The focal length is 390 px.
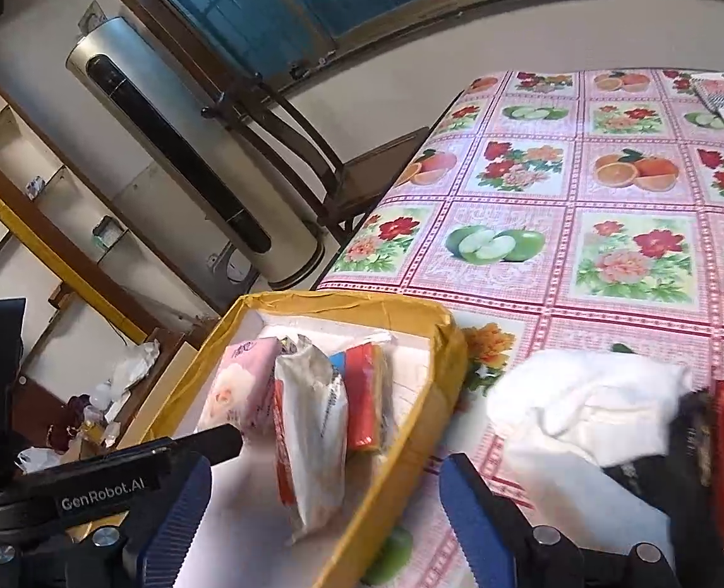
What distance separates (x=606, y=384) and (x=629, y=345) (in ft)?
0.15

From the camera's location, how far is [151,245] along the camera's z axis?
1.72m

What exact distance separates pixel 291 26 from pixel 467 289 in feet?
5.76

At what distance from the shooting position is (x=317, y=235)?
7.733 ft

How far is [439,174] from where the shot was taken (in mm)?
416

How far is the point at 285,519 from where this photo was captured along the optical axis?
218mm

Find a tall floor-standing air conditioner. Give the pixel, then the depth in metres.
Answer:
(180, 154), 1.594 metres

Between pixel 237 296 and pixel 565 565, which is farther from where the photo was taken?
pixel 237 296

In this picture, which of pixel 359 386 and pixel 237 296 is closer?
pixel 359 386

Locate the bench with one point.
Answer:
(384,175)

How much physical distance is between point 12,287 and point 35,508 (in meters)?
1.98

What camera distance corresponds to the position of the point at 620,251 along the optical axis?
24.4 centimetres

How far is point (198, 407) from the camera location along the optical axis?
0.33 metres

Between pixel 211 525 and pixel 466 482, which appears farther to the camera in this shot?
pixel 211 525

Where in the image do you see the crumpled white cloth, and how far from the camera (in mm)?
[591,413], 166 mm

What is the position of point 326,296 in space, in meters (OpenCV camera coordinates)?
(-0.027, 0.002, 0.303)

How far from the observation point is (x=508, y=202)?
343 mm

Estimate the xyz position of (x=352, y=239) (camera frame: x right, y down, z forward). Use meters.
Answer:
(-0.010, -0.060, 0.430)

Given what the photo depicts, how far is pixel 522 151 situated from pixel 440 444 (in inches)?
12.95

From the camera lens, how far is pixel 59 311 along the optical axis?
149.1 centimetres
